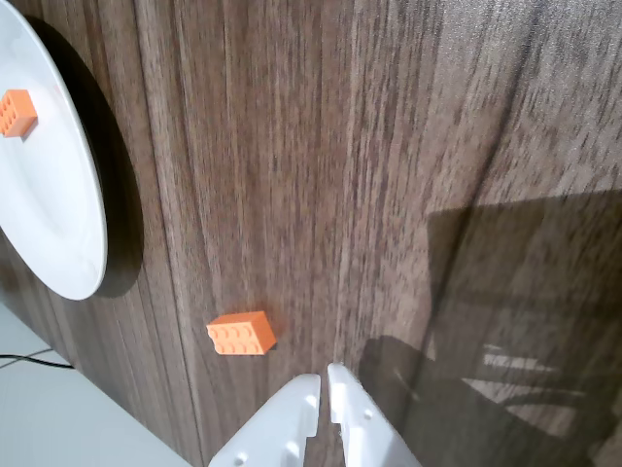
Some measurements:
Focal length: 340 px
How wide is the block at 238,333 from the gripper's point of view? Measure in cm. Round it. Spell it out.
two centimetres
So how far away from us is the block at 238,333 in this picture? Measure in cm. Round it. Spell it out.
sixteen centimetres
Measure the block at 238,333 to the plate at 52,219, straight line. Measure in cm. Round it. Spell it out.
nineteen centimetres
